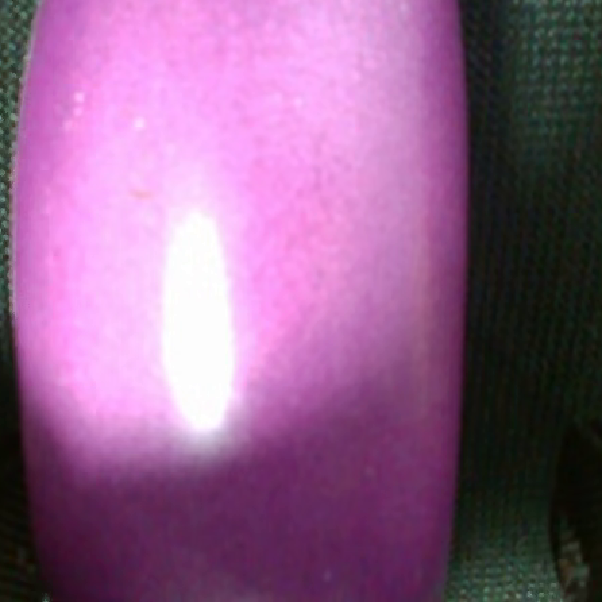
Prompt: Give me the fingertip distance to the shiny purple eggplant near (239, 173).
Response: approx. 63 mm

